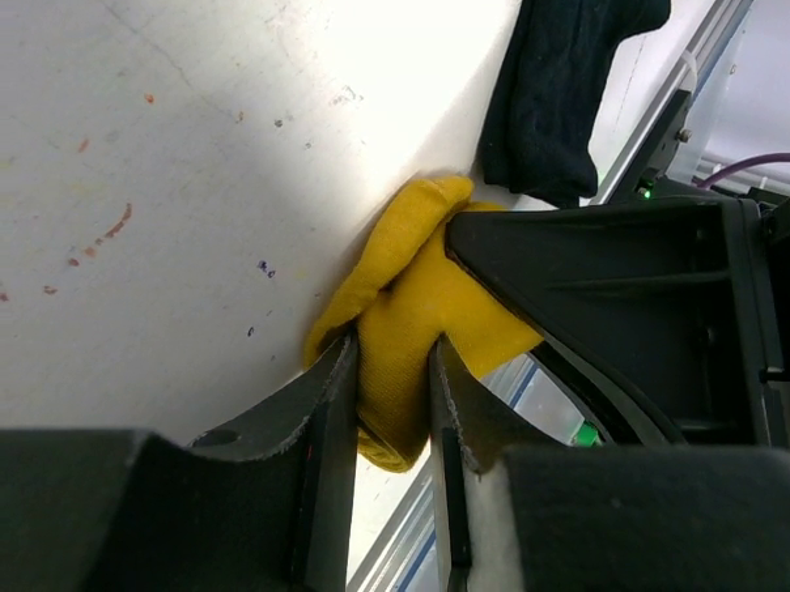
**Question:** Left or right of the gripper: the black sock seen at (580,9)?
**Answer:** Right

**Question:** The partly mustard-yellow sock seen at (406,292): nearer than 2.6 centimetres to the end effector's fingertips? Return a boolean.
**Answer:** True

**Question:** how far ahead of the gripper tips is the black sock seen at (580,9) along its axis
Say it as you would aloud.
**Answer:** Ten centimetres

